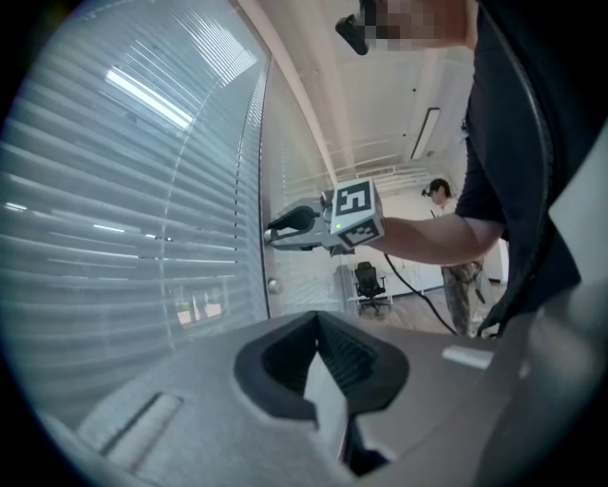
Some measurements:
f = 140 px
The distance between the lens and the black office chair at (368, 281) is 267.1 cm.
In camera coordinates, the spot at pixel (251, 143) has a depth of 31.0 cm.
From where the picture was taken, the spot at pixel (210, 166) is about 20.1 cm away.
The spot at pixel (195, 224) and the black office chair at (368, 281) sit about 295.6 cm from each other.
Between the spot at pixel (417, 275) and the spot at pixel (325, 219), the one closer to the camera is the spot at pixel (325, 219).
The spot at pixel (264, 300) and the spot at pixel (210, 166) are 25.7 cm apart.
